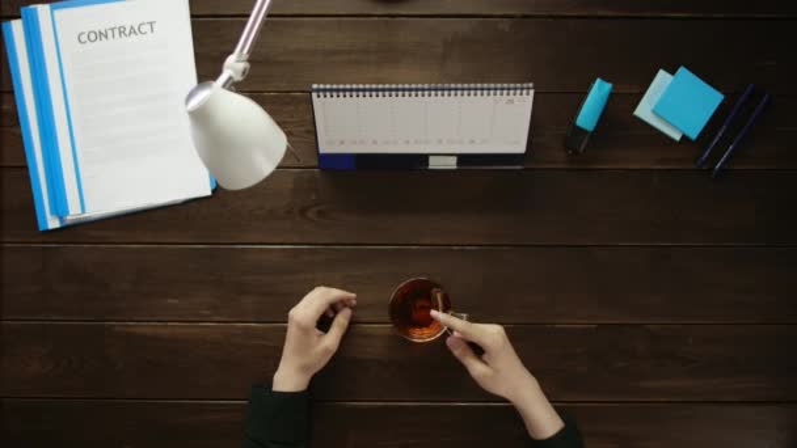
Prompt: What gripper opening do I need for the glass cup of tea?
a) 6.9 cm
b) 10.9 cm
Response: b)

Prompt: The length of the calendar spiral binding is what?
a) 9.8 cm
b) 13.9 cm
c) 19.9 cm
d) 28.3 cm
Response: d)

Prompt: Before the grasp: does the blue notepad at [687, 102] fit within a 20 cm grip aperture?
a) Yes
b) No
Response: a)

Prompt: What's the blue pen at [741, 134]'s width (cm)?
Response: 0.8 cm

Prompt: What length does the spiral bound calendar have?
a) 49.7 cm
b) 28.6 cm
Response: b)

Prompt: How long is it, the blue pen at [741, 134]?
a) 14.4 cm
b) 68.6 cm
c) 31.4 cm
d) 6.6 cm
Response: a)

